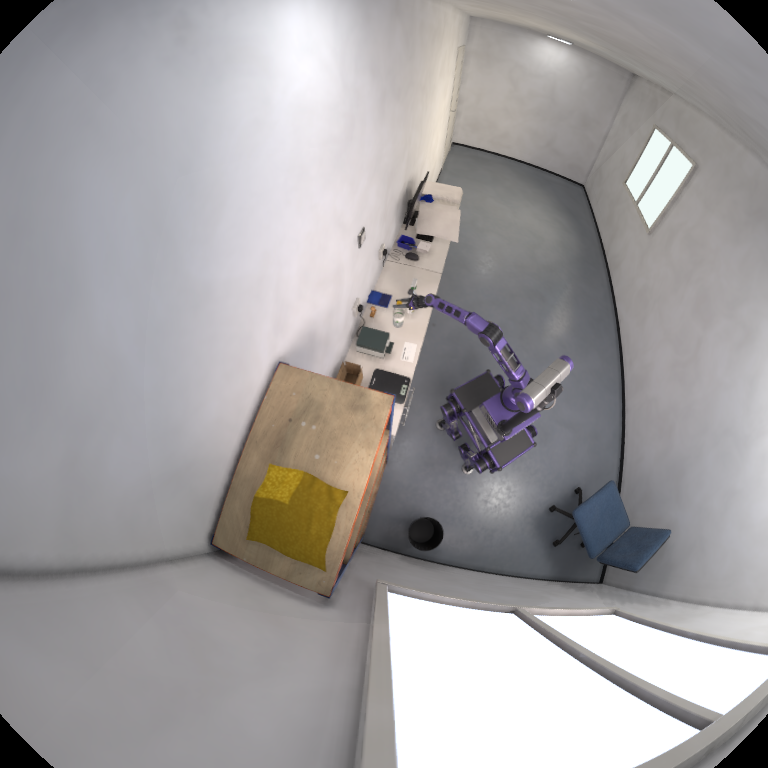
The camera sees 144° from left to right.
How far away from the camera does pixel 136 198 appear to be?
292mm

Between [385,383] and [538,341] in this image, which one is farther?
[538,341]

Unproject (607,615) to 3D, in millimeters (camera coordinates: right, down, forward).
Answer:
(1064, 1102, 870)

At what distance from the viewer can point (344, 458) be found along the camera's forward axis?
2.807 ft

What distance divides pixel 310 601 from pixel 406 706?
1.607 feet

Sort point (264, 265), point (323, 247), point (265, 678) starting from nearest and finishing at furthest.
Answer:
point (265, 678), point (264, 265), point (323, 247)

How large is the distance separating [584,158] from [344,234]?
216.99 inches

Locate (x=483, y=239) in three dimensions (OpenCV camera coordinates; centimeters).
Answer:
(119.2, -173.1, 324.4)

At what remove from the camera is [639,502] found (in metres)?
1.802

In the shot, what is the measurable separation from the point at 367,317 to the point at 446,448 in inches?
47.02

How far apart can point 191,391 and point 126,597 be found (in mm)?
463

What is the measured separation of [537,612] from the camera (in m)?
0.928

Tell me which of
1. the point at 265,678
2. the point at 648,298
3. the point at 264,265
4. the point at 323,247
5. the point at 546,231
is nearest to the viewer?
the point at 265,678

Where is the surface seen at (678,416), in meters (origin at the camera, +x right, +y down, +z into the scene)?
(2.351, 0.259, 1.619)

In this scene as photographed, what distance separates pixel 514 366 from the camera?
1334 millimetres

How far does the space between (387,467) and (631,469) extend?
2241 millimetres

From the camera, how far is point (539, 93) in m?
2.808

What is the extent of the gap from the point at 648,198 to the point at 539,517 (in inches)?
146.82

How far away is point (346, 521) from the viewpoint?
78.8cm

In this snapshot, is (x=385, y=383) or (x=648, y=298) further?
(x=648, y=298)

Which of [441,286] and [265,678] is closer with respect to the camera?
[265,678]

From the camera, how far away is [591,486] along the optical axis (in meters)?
2.191

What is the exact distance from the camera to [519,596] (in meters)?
1.293
